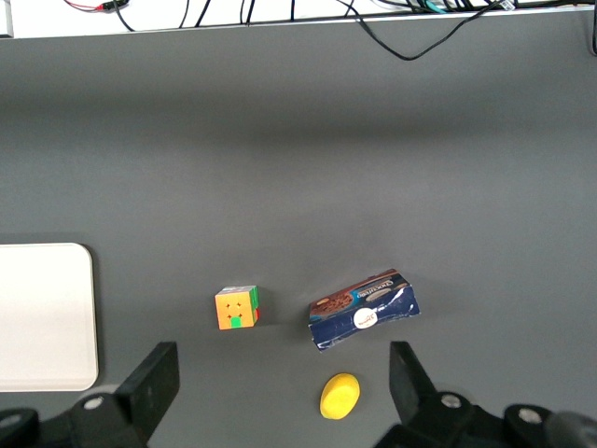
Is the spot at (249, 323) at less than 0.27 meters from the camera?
No.
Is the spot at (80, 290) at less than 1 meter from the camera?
Yes.
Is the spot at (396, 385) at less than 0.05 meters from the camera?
No.
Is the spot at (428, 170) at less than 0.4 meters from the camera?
No.
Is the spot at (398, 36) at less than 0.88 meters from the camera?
Yes.
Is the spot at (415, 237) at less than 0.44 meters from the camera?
No.
